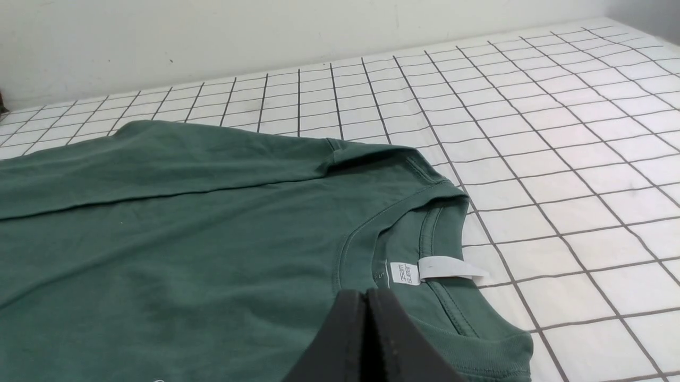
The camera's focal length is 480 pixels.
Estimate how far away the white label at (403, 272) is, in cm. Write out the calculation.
True size ≈ 1.8 cm
Opposite edges: (392, 272), (419, 274)
Apparent size = √((419 - 392)² + (274 - 272)²) = 27 px
Distance from the camera = focal length · true size / apparent size = 480 · 1.8 / 27 = 32.0 cm
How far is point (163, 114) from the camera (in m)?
0.61
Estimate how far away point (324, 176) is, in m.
0.44
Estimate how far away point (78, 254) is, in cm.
37.3
